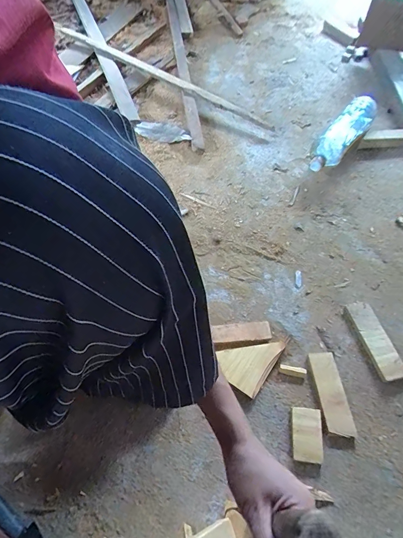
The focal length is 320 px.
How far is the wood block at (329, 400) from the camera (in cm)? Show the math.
Endpoints: (320, 352), (346, 438)
Physical size ≈ 14.0 cm
Apparent size = √((346 − 320)² + (438 − 352)²) = 90 px
Depth = focal length × physical size / apparent size = 320 × 14.0 / 90 = 49.8 cm
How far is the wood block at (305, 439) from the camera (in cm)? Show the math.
Endpoints: (306, 408), (308, 463)
Physical size ≈ 8.1 cm
Apparent size = √((308 − 306)² + (463 − 408)²) = 55 px
Depth = focal length × physical size / apparent size = 320 × 8.1 / 55 = 47.1 cm
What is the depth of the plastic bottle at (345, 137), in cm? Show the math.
Endpoints: (374, 99), (310, 170)
Physical size ≈ 24.3 cm
Apparent size = √((374 − 310)² + (170 − 99)²) = 96 px
Depth = focal length × physical size / apparent size = 320 × 24.3 / 96 = 81.0 cm
